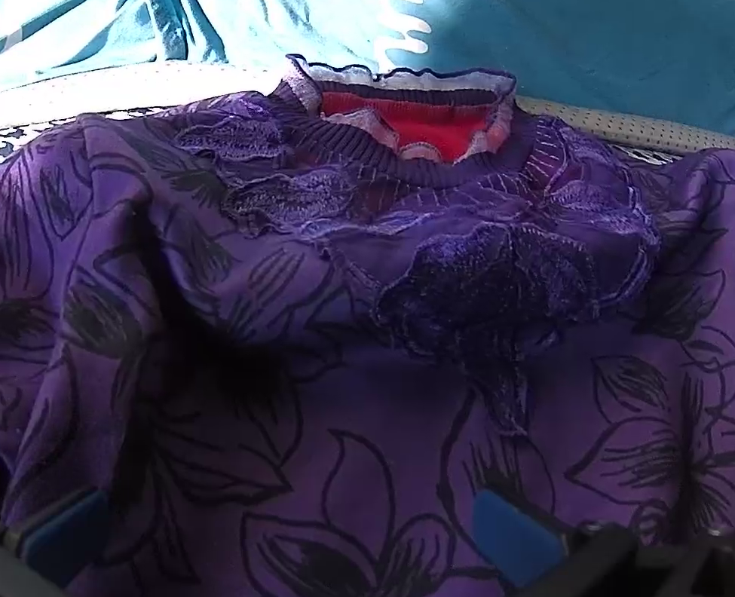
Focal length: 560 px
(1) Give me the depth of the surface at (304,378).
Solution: Approximately 19.4 centimetres
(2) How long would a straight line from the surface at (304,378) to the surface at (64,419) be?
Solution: Approximately 8.5 centimetres
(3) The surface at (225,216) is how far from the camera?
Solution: Approximately 20.0 centimetres
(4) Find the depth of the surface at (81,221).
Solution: Approximately 19.1 centimetres
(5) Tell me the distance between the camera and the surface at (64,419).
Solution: Approximately 13.4 centimetres
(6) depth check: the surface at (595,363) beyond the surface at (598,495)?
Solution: Yes
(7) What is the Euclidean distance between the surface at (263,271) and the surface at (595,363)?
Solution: Approximately 14.6 centimetres
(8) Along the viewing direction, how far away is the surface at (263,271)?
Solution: Approximately 18.5 centimetres
